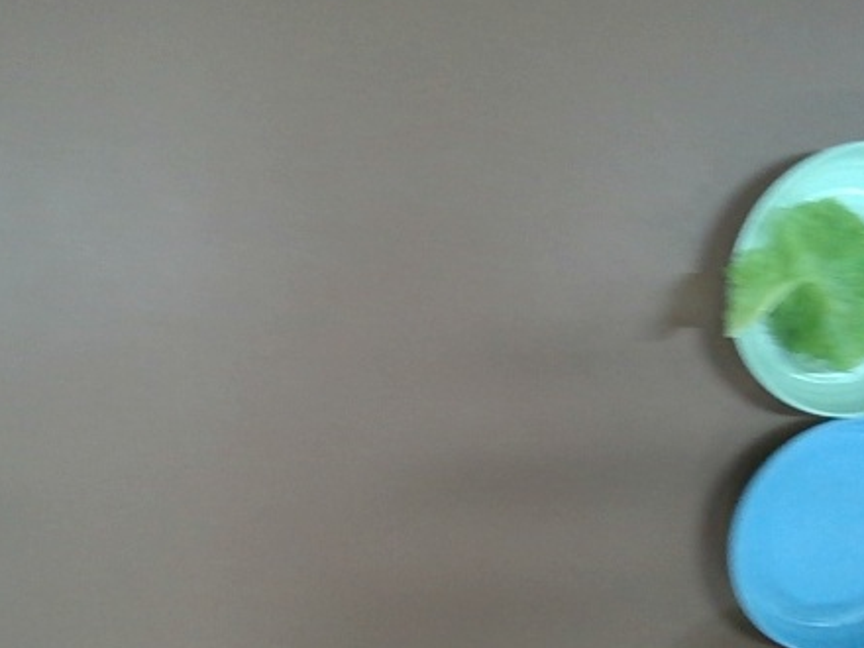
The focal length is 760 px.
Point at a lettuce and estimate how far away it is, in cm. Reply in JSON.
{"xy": [827, 273], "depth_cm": 55.1}
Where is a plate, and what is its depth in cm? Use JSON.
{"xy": [853, 529], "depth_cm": 61.1}
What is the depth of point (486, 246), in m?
0.551
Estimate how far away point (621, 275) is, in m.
0.564
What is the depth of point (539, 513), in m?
0.594
